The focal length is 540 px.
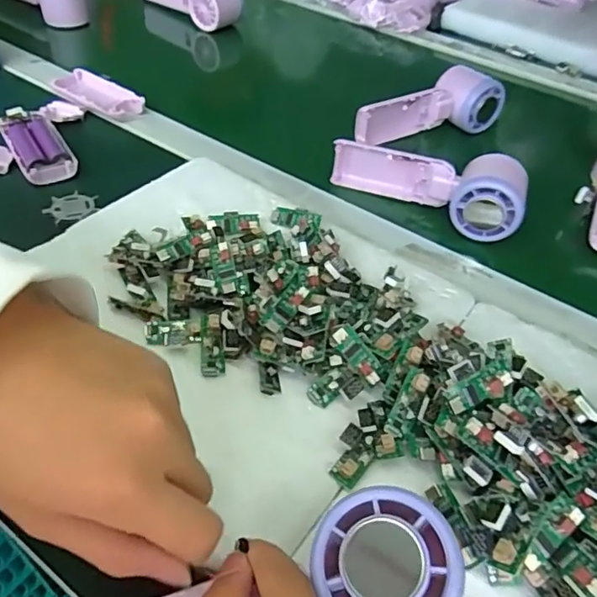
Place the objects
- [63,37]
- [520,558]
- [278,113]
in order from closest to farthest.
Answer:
[520,558] < [63,37] < [278,113]

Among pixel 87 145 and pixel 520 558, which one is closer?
pixel 520 558

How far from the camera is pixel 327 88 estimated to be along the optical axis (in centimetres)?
162.1

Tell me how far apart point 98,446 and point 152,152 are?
379mm

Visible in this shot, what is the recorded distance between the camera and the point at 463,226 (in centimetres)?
44.5

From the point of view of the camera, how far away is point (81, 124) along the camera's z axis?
1.739 feet

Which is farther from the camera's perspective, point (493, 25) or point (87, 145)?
point (493, 25)

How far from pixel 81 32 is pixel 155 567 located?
0.725 m

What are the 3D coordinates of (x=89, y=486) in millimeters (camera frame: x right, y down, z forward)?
(-72, 64, 184)

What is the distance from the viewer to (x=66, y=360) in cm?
19.5

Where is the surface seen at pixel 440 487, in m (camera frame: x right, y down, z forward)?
(0.071, 0.095, 0.270)

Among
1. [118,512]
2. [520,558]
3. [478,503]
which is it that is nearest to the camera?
[118,512]

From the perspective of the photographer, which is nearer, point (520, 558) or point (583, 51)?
point (520, 558)

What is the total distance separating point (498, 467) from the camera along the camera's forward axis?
262 millimetres

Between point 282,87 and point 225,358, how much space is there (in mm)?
1434

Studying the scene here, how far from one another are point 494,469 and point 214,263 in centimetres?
20.6

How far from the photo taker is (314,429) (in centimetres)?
29.7

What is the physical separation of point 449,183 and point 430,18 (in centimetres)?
45.0

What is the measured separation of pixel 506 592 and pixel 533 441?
69 millimetres

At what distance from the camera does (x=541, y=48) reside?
0.756 m

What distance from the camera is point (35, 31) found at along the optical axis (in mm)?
714

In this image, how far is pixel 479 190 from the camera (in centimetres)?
42.2

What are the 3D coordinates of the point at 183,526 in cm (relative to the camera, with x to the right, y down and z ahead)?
(-4.4, 8.7, 20.5)
